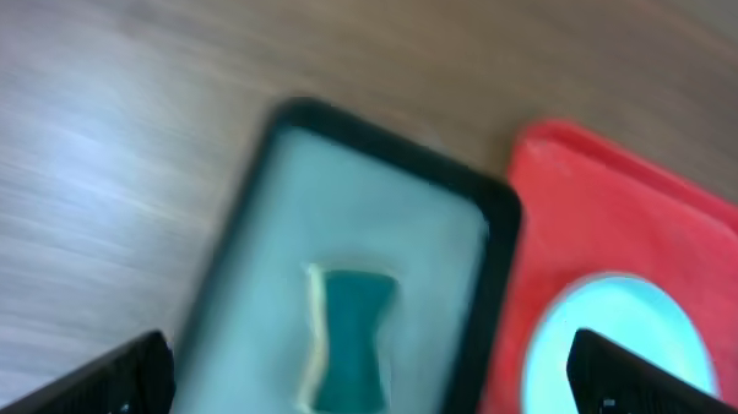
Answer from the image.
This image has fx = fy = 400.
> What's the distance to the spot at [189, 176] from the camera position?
The spot at [189, 176] has a depth from the camera of 0.258 meters.
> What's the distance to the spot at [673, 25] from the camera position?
The spot at [673, 25] has a depth from the camera of 0.419 meters.
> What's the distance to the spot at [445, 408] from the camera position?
The spot at [445, 408] has a depth from the camera of 0.274 meters.
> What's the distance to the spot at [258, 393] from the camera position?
The spot at [258, 393] has a depth from the camera of 0.246 meters.
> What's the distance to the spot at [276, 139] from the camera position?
The spot at [276, 139] has a depth from the camera of 0.274 meters.
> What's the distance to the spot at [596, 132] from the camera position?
The spot at [596, 132] has a depth from the camera of 0.364 meters.
